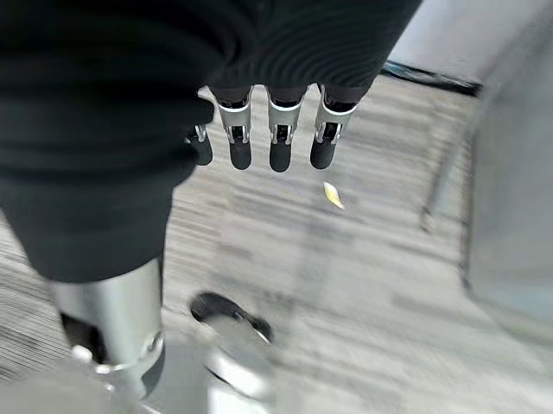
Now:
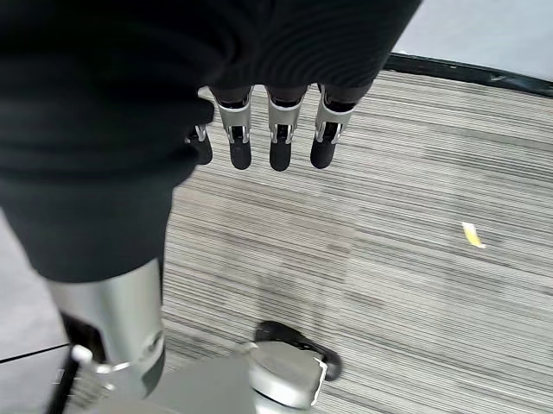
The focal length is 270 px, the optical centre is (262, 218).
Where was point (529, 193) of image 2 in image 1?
[384, 160]
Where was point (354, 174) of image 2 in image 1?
hidden
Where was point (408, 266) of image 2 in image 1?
[275, 220]
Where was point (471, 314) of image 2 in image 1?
[325, 263]
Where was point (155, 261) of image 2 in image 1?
on the gripper
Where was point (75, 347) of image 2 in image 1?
on the gripper
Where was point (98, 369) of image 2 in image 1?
on the gripper
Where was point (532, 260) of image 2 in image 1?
[380, 217]
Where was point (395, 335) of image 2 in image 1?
[257, 281]
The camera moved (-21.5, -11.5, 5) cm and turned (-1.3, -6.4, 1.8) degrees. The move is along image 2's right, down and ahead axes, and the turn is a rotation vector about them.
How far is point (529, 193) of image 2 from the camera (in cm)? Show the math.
In image 1: (384, 160)
Lens distortion: small
With the camera's turn undone = (384, 160) rotated by (1.3, 6.4, -1.8) degrees = (421, 145)
Shift in x = 421 - 529 = -108 px
Pixels from centre = 421 - 262 = 159 px
Depth = (focal length * move right - pixels from centre * move ahead) / shift = (270 * (-21.5) - 159 * 5) / (-108) = (-5805 - 795) / (-108) = -6600 / (-108) = 61.1 cm
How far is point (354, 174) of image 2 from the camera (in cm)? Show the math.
In image 1: hidden, so can't triangulate
Estimated depth ~ 65.7 cm
